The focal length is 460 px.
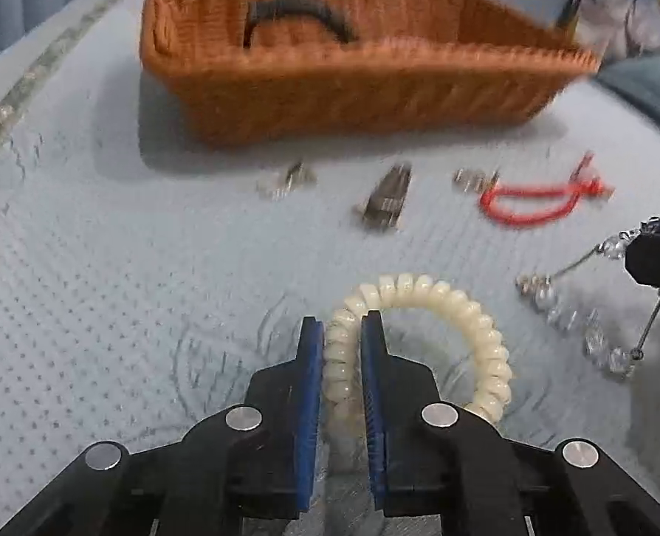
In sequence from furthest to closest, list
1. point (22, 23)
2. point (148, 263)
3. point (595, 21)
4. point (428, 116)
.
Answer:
point (22, 23) > point (595, 21) > point (428, 116) > point (148, 263)

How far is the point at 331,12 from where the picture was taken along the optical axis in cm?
20.8

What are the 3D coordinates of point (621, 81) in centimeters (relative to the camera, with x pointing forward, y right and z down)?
(43.1, 35.4, -21.6)

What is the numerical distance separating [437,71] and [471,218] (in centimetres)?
7.6

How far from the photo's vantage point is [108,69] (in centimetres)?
31.7

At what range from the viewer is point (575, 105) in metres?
0.354

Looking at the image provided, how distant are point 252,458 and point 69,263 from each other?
0.134 metres

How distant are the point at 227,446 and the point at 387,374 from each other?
0.037 m

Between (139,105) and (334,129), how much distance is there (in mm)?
134

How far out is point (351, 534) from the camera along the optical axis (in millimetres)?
108

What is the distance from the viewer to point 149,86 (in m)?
0.290

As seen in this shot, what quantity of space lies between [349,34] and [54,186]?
174 millimetres

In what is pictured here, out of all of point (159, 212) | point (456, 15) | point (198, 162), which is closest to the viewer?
point (159, 212)

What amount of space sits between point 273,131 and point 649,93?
453 mm

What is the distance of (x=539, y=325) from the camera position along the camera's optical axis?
0.163 m

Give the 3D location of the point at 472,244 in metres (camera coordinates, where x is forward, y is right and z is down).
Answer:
(0.193, 0.063, -0.010)

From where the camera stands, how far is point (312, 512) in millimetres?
112

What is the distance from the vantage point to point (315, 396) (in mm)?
92

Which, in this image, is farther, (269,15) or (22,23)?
(22,23)

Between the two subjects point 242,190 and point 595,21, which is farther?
point 595,21

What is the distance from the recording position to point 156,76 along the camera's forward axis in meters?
0.176

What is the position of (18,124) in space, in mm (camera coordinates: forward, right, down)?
(249, -217, -92)

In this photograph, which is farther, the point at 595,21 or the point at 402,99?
the point at 595,21
